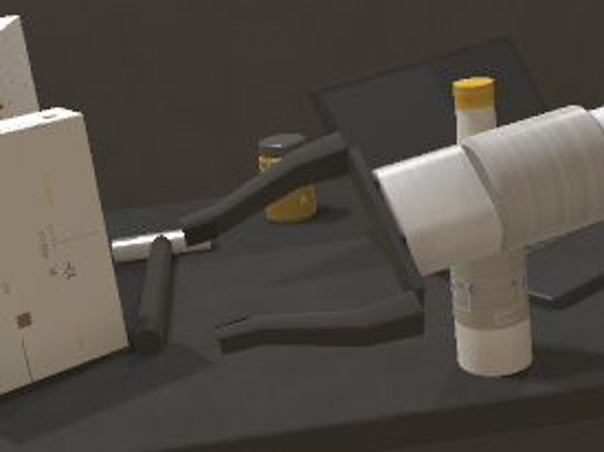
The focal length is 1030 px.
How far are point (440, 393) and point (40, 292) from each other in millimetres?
358

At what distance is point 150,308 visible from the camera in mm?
978

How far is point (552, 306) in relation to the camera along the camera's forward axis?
0.915 meters

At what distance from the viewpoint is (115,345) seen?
956 mm

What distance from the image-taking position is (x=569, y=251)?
3.316 ft

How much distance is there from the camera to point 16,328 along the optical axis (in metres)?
0.899

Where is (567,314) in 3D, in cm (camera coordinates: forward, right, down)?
(90.3, 23.4, 7.9)

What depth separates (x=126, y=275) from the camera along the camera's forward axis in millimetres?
1147

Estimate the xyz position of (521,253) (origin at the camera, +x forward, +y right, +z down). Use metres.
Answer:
(0.795, 0.170, 0.021)

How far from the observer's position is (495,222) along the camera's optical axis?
0.475m

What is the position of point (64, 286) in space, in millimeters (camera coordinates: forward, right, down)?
(916, -209, 53)

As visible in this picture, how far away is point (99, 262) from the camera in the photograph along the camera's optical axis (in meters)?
0.931

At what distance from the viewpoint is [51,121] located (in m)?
0.880
